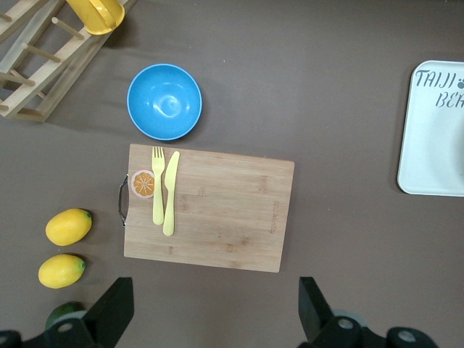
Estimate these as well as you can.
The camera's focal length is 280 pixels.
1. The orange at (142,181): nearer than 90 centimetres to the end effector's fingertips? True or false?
true
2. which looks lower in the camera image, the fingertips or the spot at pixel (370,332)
the spot at pixel (370,332)
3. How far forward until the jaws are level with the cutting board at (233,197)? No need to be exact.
0.41 metres
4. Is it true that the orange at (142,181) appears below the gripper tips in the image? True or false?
false
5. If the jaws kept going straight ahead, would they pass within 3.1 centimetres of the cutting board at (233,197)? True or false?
true
